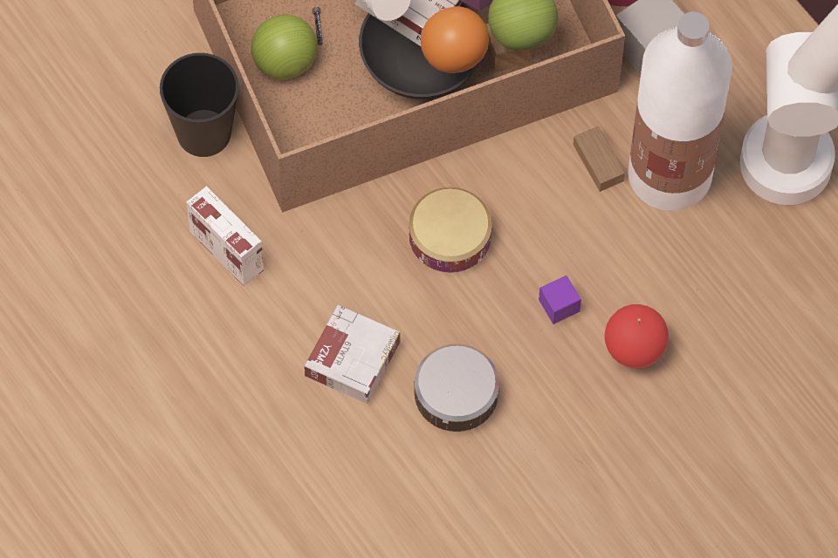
Is it more than 8 m from the camera to the cube near (559, 299)? Yes or no?
Answer: No
Is it more than 7 m from the camera to the can near (456, 387)? Yes or no?
Answer: No
Is it more than 6 m from the camera to the block near (599, 159)? Yes or no?
Answer: No
Is it more than 6 m from the camera to the bottle near (679, 114)? Yes or no?
Answer: No
